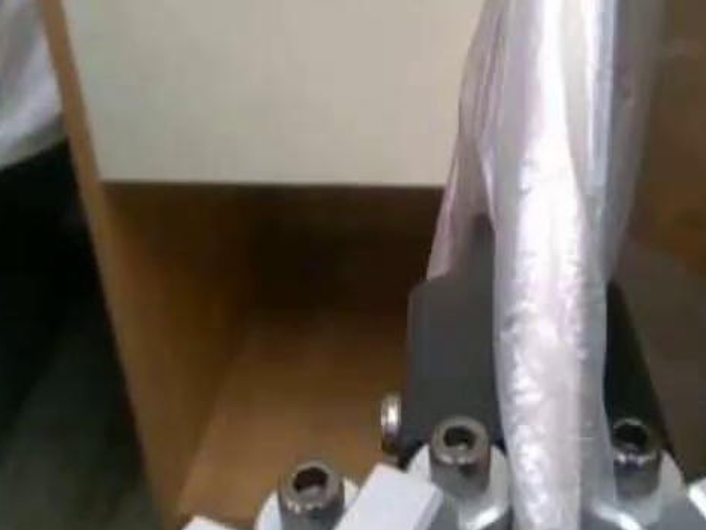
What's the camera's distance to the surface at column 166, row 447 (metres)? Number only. 0.556
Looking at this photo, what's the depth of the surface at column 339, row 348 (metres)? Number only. 0.673
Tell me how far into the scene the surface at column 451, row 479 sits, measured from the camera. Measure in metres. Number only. 0.099
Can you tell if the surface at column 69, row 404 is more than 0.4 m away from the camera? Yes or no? yes
